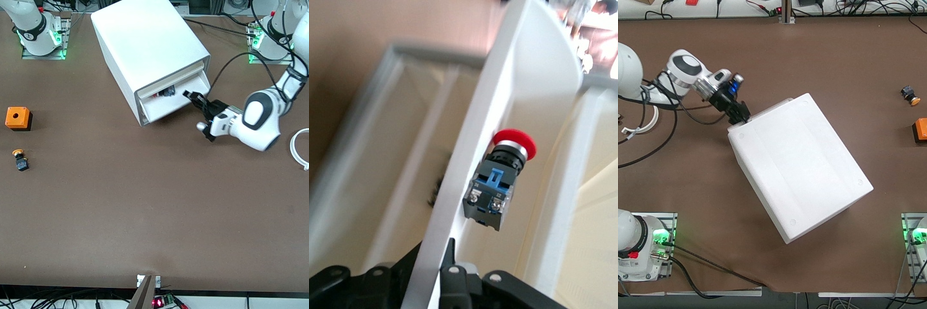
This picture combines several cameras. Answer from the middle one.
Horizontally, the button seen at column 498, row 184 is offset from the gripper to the right.
